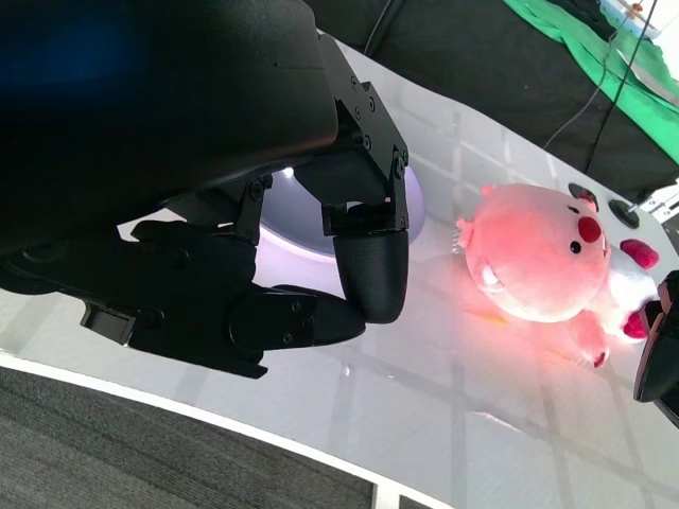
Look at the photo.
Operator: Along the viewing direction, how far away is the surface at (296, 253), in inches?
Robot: 12.0 in
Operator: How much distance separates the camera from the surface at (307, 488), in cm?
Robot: 88.9 cm
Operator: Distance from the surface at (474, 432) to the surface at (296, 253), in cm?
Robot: 17.8 cm
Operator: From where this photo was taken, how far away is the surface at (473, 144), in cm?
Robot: 56.5 cm
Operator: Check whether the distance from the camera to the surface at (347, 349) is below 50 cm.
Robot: Yes
